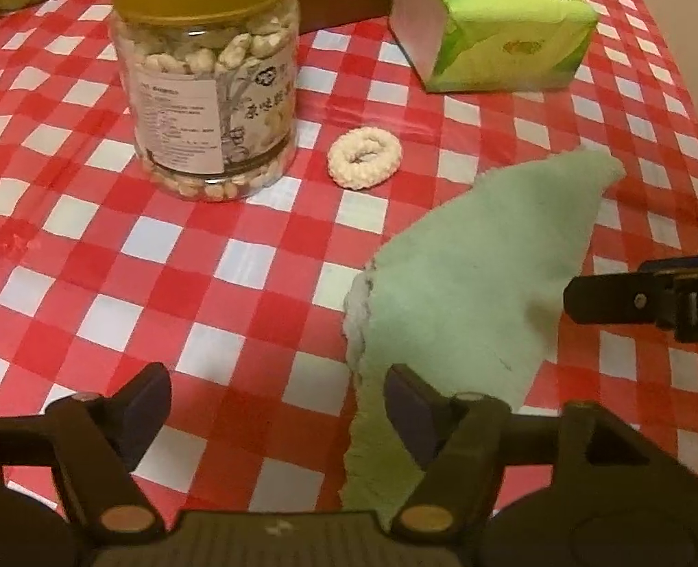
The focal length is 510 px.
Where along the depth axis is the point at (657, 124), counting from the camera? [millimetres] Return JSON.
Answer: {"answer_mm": 387}
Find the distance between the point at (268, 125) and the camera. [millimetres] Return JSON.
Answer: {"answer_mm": 263}
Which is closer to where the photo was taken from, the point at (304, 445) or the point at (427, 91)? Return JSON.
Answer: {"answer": "point at (304, 445)"}
